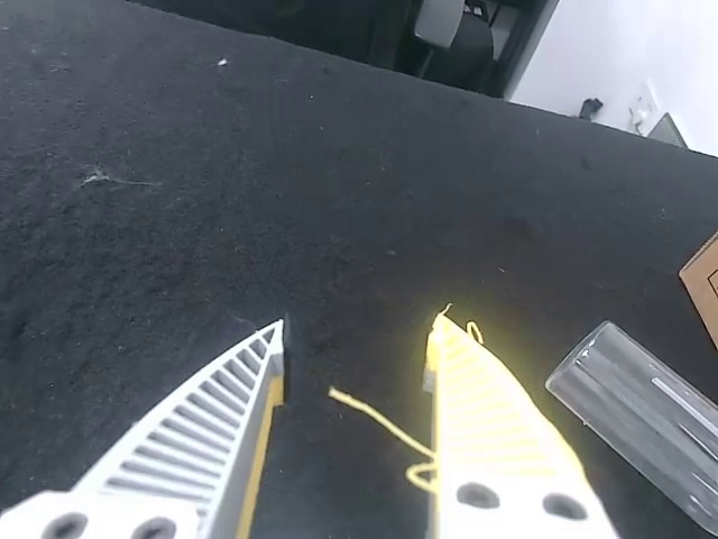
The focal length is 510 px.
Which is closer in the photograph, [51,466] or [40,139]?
[51,466]

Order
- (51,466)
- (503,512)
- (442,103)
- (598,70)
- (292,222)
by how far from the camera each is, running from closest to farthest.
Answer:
(503,512)
(51,466)
(292,222)
(442,103)
(598,70)

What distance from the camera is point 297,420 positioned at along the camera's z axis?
0.691 feet

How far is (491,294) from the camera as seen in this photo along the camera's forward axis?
279 mm

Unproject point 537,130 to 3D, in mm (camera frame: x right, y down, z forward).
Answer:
(156, -106, 411)

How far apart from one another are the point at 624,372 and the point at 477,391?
5.83 inches

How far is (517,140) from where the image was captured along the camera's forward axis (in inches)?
15.48

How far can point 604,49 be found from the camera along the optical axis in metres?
1.528

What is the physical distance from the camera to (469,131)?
388 millimetres

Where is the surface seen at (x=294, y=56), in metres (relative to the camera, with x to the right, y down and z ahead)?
(-0.039, -0.163, 0.404)

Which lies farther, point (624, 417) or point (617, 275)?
point (617, 275)

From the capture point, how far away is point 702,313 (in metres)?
0.306

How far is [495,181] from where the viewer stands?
13.83 inches

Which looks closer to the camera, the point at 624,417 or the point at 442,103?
the point at 624,417

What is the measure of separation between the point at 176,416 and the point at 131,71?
31.7cm

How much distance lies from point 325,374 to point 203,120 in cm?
19.1

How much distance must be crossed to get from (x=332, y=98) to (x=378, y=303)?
18.7cm

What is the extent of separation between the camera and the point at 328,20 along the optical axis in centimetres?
63.6

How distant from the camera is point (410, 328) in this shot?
25.3 cm

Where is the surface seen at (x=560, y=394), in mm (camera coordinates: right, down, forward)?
(99, 60, 233)

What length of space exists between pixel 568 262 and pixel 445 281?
0.286 feet

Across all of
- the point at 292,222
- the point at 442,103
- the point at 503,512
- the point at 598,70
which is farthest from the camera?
the point at 598,70

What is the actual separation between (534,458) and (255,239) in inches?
8.04
